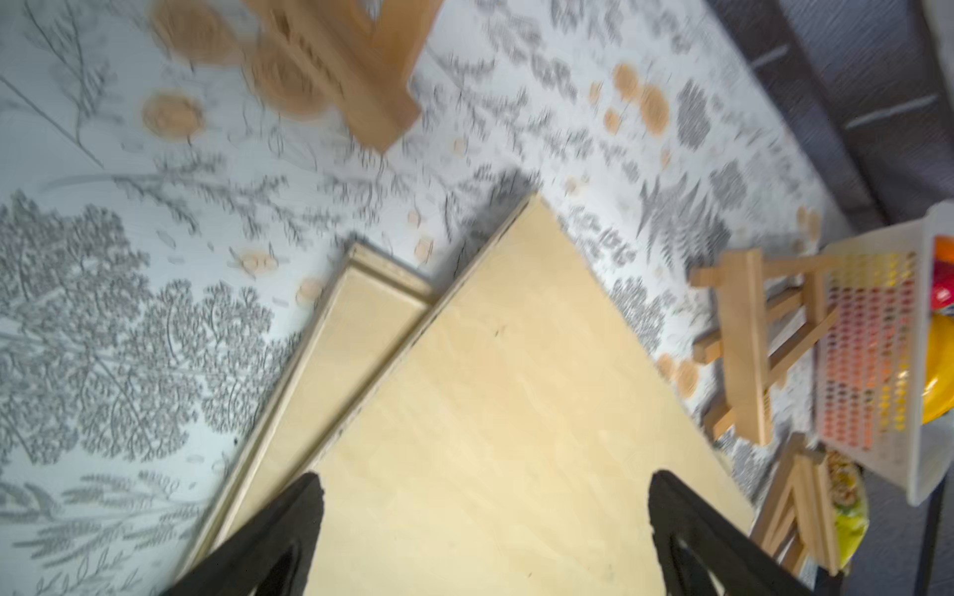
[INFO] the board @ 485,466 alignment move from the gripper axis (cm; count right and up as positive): (+0.2, -10.8)
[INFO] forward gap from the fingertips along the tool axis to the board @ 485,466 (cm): 8.9
